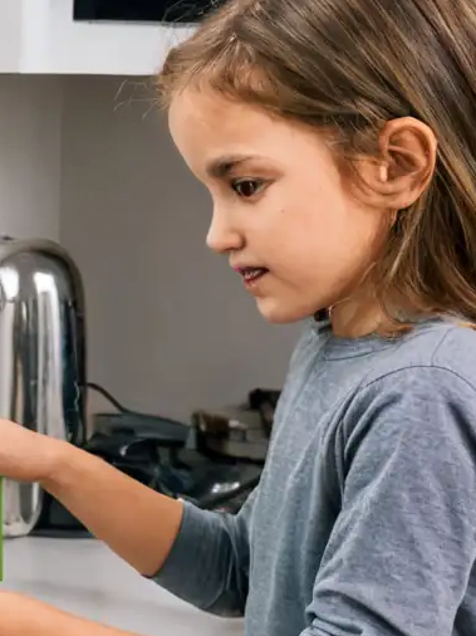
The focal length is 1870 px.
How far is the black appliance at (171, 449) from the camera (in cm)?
203.3
